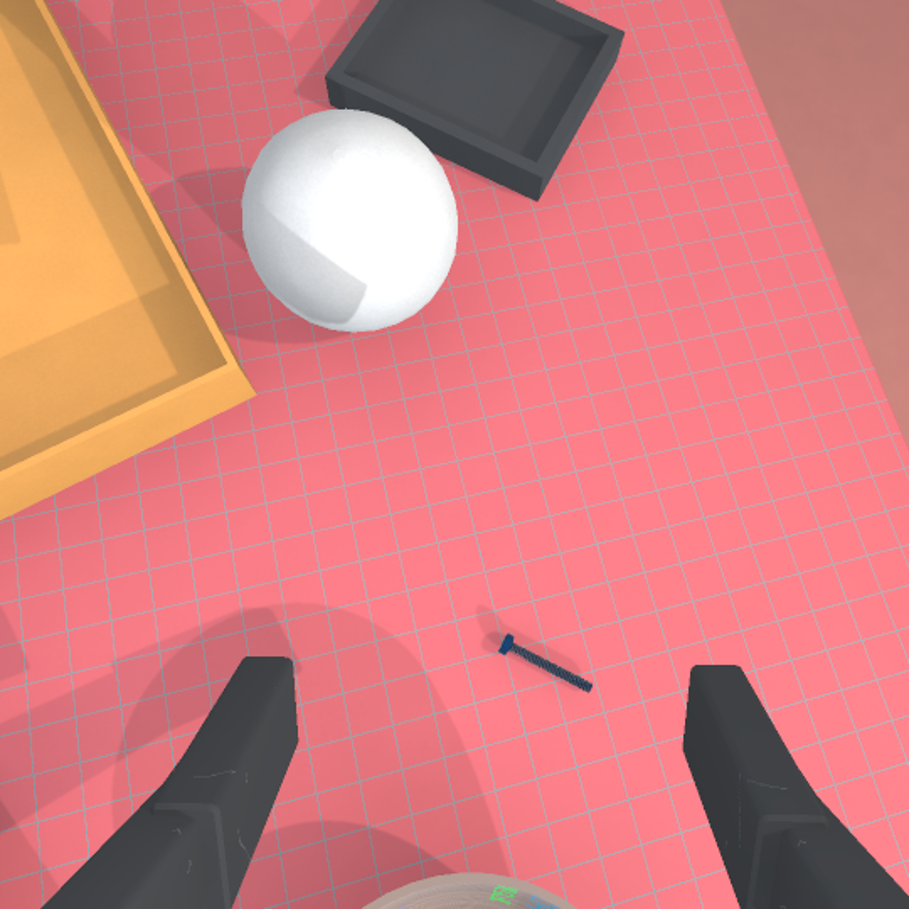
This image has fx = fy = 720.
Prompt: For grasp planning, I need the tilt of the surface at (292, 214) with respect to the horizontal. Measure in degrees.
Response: Around 37 deg.

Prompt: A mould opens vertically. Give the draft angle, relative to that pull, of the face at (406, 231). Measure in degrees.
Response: Around 41 deg.

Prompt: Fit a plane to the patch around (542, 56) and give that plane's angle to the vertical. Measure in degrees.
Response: Around 90 deg.

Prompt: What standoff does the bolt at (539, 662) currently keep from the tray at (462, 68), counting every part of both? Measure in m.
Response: Around 0.14 m.

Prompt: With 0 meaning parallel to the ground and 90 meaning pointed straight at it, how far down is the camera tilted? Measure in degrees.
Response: Around 74 deg.

